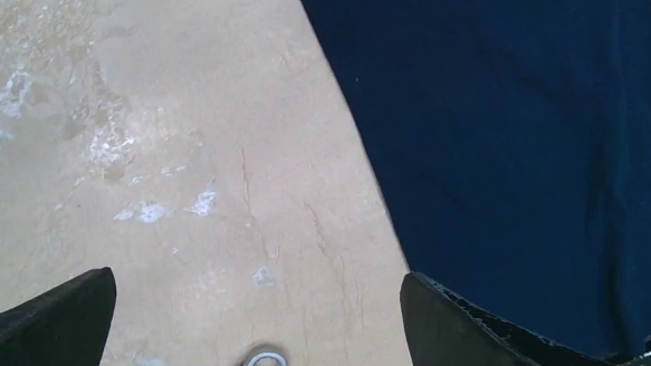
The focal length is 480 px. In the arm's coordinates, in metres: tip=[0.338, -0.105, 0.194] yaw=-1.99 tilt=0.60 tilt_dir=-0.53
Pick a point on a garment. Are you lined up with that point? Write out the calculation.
Garment: at (536, 53)
Spot straight below the gripper: (248, 169)
Gap right in the picture: about 0.190 m
Gap up in the picture: about 0.079 m
Picture right, in the arm's axes = (cos(yaw), sin(yaw)) = (cos(-1.99), sin(-1.99)) = (-0.407, -0.913)
Picture up, in the arm's axes = (-sin(yaw), cos(yaw)) = (0.913, -0.407)
Move = gap right * picture right + gap up * picture up = 0.190 * (-0.407, -0.913) + 0.079 * (0.913, -0.407) = (-0.005, -0.206) m
New position = tip + move = (0.338, -0.105) + (-0.005, -0.206) = (0.333, -0.311) m
Length of the move = sqrt((-0.005)^2 + (-0.206)^2) = 0.206 m
Lined up (within 0.02 m)? 0.206 >= 0.02, so no
